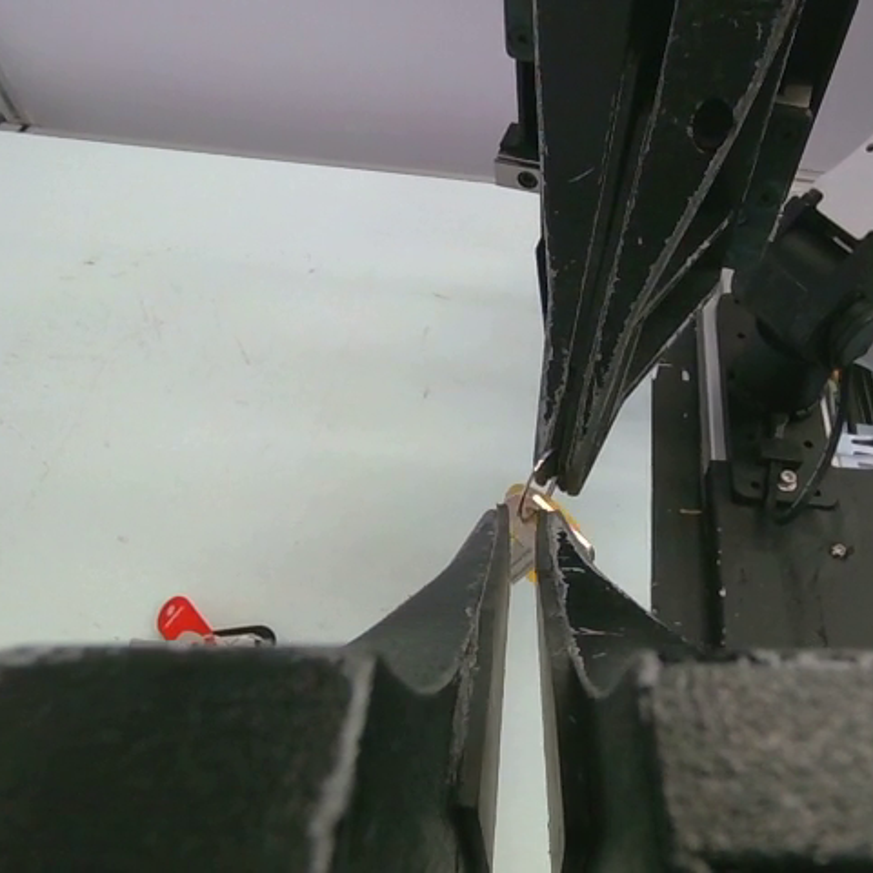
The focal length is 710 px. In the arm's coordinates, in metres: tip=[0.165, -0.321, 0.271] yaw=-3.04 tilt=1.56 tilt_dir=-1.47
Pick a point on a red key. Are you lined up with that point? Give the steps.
Red key: pixel (180, 619)
Where the gripper would land if it went straight down: (503, 805)
Error right in the image ≈ -0.183 m
Error up in the image ≈ 0.093 m
Image right, in the arm's axes = (cos(yaw), sin(yaw)) = (cos(-3.04), sin(-3.04)) = (-0.995, -0.101)
Image up, in the arm's axes = (-sin(yaw), cos(yaw)) = (0.101, -0.995)
Move = error right · image right + error up · image up = -0.183 · (-0.995, -0.101) + 0.093 · (0.101, -0.995) = (0.191, -0.074) m
Goal = tip + move = (0.165, -0.321) + (0.191, -0.074) = (0.356, -0.395) m
Distance to move = √(0.191² + (-0.074)²) = 0.205 m
Lined up (within 0.02 m)? 0.205 ≥ 0.02, so no
